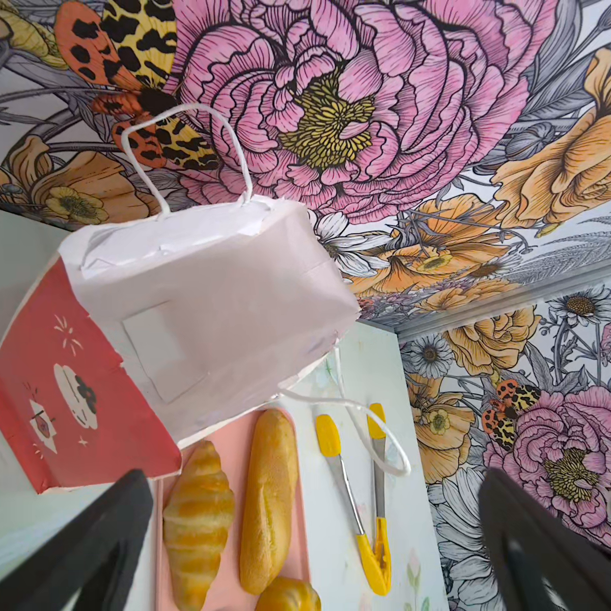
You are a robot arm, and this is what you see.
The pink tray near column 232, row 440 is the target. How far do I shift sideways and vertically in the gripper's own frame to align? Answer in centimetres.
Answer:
Shift 11.7 cm to the left and 28.9 cm down.
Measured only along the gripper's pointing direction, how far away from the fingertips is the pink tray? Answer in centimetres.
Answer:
The pink tray is 27.3 cm ahead.
